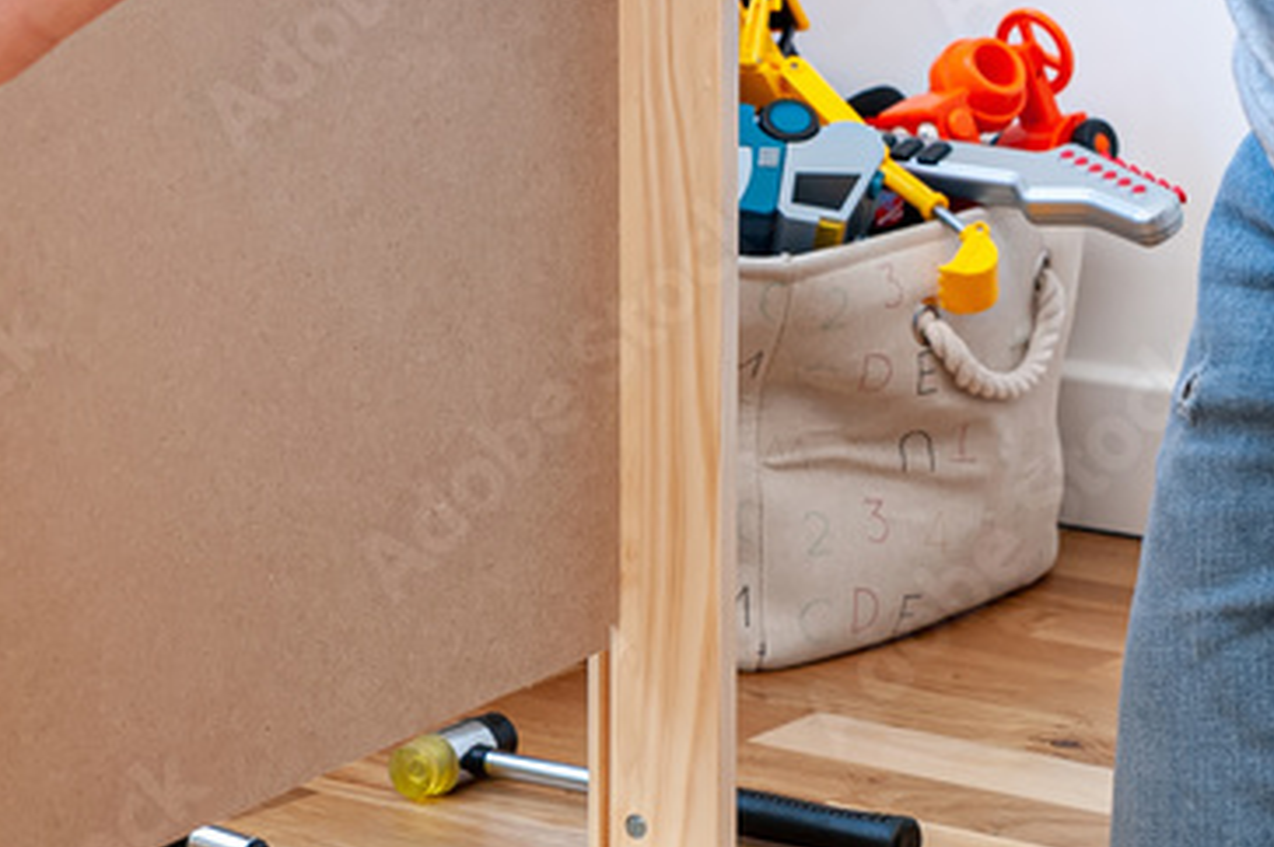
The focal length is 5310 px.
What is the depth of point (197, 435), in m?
2.438
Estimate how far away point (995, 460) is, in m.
3.479
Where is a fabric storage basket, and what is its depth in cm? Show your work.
Position in the image: (894, 439)
Edge pixels: (796, 666), (992, 211)
Apparent size = sqrt((992 - 796)^2 + (666 - 211)^2) = 495 px
True size ≈ 31.8 cm
Depth = focal length * true size / apparent size = 5310 * 31.8 / 495 = 341.1 cm
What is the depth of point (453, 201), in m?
2.609
